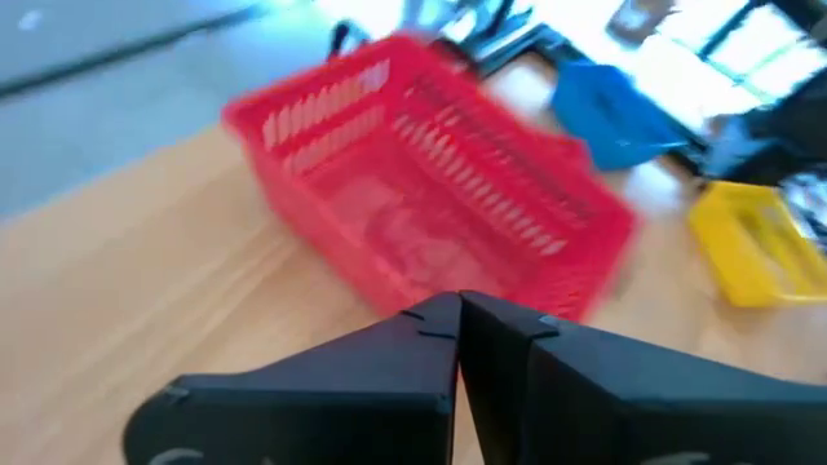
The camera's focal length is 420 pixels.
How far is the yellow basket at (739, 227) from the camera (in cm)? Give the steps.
Actual size: about 15.3 cm
Opposite edges: (710, 187), (793, 302)
Size in pixels = sqrt((793 - 710)^2 + (302 - 187)^2) = 142 px
Depth = focal length * actual size / size in pixels = 420 * 15.3 / 142 = 45.3 cm
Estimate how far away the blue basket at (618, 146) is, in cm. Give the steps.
Actual size: about 16.5 cm
Opposite edges: (565, 63), (648, 160)
Size in pixels = sqrt((648 - 565)^2 + (160 - 63)^2) = 128 px
Depth = focal length * actual size / size in pixels = 420 * 16.5 / 128 = 54.1 cm
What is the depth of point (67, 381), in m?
0.267
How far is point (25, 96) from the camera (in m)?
1.254
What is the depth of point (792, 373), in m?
0.474
